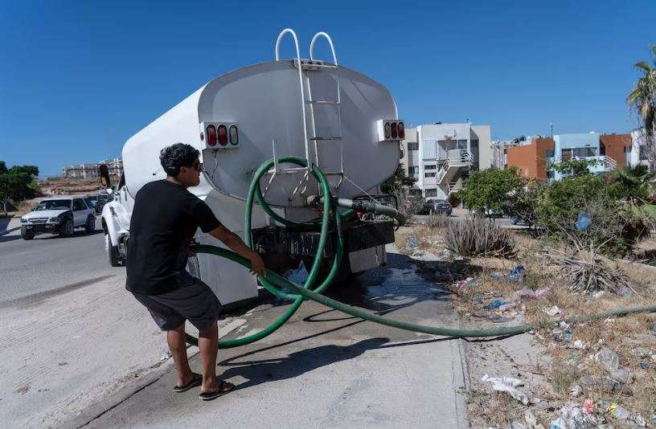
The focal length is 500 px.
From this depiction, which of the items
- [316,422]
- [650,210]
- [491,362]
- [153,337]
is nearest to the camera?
[316,422]

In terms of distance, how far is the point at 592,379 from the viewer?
3514 mm

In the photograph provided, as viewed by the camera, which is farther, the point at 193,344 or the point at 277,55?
the point at 277,55

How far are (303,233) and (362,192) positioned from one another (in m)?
1.07

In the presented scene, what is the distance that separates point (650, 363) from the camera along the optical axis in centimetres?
380

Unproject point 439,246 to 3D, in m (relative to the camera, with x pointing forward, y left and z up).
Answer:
(10.80, -2.42, -0.69)

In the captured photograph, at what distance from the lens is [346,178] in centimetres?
599

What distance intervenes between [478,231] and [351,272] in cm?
387

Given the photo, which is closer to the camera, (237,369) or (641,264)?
(237,369)

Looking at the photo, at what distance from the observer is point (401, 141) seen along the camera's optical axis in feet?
21.9

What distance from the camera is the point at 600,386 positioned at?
11.2ft

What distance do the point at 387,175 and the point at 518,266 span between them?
2416mm

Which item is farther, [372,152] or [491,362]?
[372,152]

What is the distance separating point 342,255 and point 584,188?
25.4ft

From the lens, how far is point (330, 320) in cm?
560

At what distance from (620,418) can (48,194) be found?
2921 inches

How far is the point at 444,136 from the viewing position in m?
62.9

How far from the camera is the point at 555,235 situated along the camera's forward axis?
24.9 ft

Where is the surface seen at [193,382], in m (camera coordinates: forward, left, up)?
(3.99, 1.08, -1.35)

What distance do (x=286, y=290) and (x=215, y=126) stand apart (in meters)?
1.90

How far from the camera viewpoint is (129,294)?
7820 millimetres

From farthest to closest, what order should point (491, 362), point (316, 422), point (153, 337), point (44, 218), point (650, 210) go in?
point (44, 218), point (650, 210), point (153, 337), point (491, 362), point (316, 422)

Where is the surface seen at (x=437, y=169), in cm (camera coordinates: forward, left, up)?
(6316, -1396, 567)
